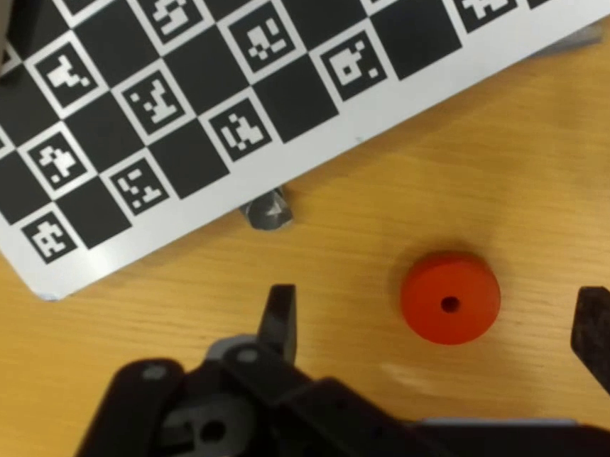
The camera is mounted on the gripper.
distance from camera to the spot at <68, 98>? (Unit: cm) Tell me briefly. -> About 17.0 centimeters from the camera.
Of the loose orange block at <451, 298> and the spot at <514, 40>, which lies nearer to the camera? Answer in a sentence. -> The spot at <514, 40> is nearer the lens.
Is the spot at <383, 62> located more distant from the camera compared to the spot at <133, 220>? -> Nope.
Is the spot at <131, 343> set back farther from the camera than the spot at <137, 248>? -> Yep.
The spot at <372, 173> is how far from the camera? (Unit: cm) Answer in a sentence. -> The spot at <372, 173> sits about 18.5 centimeters away.
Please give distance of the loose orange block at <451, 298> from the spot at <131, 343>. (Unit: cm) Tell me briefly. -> Roughly 13.4 centimeters.
